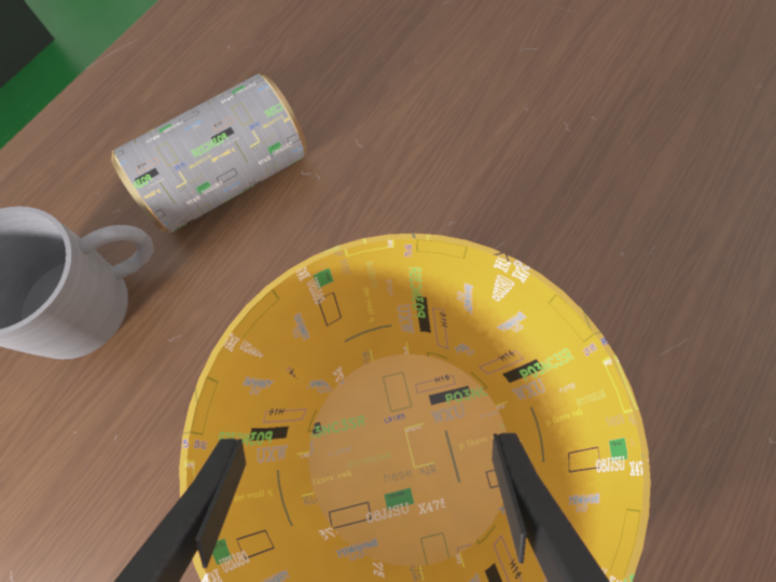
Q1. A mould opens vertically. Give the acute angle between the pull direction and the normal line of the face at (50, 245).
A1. approx. 87°

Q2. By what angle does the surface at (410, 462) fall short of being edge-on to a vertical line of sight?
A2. approx. 90°

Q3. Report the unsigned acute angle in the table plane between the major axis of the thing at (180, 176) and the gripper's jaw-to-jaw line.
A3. approx. 33°

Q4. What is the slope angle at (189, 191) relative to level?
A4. approx. 64°

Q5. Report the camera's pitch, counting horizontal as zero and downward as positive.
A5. approx. 70°

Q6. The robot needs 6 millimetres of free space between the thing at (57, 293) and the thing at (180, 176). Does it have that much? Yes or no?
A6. yes

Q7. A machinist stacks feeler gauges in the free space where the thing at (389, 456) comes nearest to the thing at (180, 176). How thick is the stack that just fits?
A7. approx. 122 millimetres

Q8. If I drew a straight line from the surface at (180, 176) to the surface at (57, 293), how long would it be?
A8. approx. 104 millimetres

